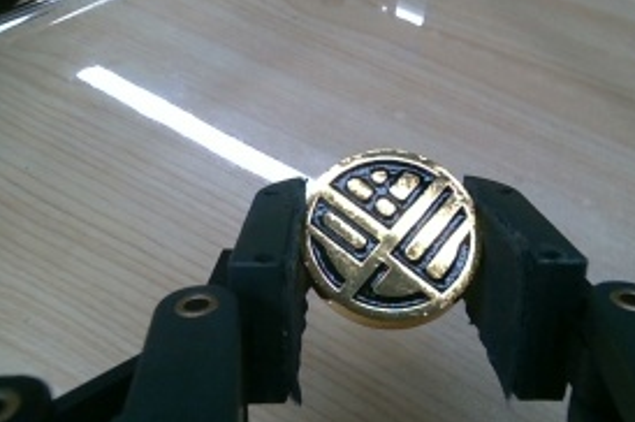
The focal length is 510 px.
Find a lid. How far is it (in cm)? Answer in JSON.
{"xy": [198, 77], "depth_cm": 18.3}
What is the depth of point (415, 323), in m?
0.084
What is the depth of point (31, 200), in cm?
16.2
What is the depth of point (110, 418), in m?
0.062
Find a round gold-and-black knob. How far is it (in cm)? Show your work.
Position in the image: (390, 237)
Edge pixels: (392, 151), (392, 325)
Size in the image = 325 − 151 = 174 px
Actual size ≈ 3.2 cm
Depth = focal length × actual size / size in the image = 510 × 3.2 / 174 = 9.4 cm
